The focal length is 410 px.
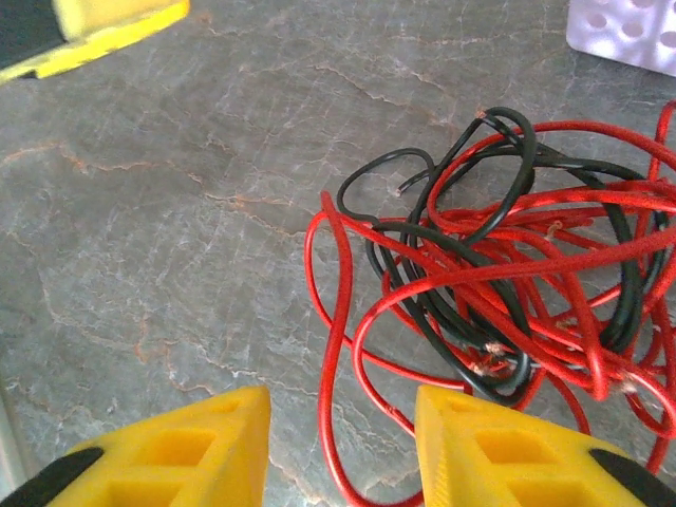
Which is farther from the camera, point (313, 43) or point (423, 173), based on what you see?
point (313, 43)

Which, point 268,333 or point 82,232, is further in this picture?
point 82,232

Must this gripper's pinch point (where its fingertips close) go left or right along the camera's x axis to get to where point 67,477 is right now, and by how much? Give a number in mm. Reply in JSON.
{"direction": "left", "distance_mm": 38}

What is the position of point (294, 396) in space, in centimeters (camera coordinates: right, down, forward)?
(-2.2, 6.8, 19.0)

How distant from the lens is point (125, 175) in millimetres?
288

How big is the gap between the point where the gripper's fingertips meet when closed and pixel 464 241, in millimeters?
67

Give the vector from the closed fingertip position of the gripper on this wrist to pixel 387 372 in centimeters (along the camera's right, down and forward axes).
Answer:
(1.9, 1.8, 8.6)

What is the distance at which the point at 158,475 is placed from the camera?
58 mm

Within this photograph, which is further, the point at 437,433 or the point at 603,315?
the point at 603,315

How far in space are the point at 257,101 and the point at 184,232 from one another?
0.316 ft

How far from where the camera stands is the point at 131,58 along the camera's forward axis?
0.338 m

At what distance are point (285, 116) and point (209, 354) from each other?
0.146 meters

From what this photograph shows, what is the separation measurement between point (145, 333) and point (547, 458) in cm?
22.3

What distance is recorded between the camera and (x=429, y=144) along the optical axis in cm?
21.2

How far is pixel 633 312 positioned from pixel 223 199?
210 millimetres

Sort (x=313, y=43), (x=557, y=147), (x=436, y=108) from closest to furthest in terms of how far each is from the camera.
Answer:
1. (x=557, y=147)
2. (x=436, y=108)
3. (x=313, y=43)

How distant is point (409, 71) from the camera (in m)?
0.232

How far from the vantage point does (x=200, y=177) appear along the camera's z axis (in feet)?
0.857

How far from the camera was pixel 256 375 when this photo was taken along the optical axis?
20.1 centimetres

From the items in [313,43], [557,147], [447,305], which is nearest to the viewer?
[447,305]

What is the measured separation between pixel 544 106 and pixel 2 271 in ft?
1.219

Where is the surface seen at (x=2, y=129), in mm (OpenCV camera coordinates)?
(-309, -110, 372)

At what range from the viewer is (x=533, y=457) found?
0.228 ft

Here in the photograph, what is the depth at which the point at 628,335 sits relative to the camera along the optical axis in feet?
0.352

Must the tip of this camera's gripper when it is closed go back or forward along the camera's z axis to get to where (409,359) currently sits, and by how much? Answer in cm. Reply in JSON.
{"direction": "forward", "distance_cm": 8.5}

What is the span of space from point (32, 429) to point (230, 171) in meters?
0.190

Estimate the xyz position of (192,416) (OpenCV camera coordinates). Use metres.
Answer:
(-0.027, 0.030, 0.074)
